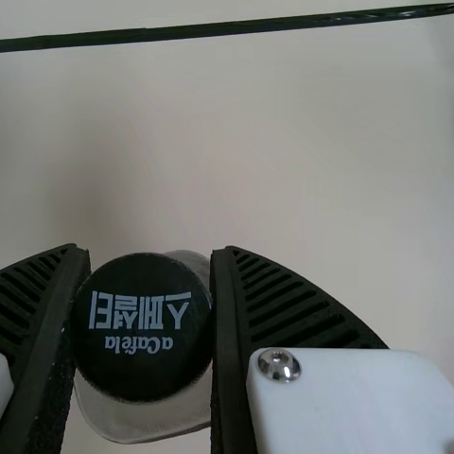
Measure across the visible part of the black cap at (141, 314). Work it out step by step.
Physical size ≈ 3.8 cm
Opposite edges: (141, 253), (141, 400)
Size in the image = 400 - 253 = 147 px
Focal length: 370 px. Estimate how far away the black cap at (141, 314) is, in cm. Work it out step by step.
Distance = focal length * physical size / size in the image = 370 * 3.8 / 147 = 9.6 cm
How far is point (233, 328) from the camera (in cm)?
8.6
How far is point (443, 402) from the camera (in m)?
0.061
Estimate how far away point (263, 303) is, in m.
0.095
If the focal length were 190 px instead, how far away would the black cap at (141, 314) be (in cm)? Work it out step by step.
Distance = focal length * physical size / size in the image = 190 * 3.8 / 147 = 4.9 cm
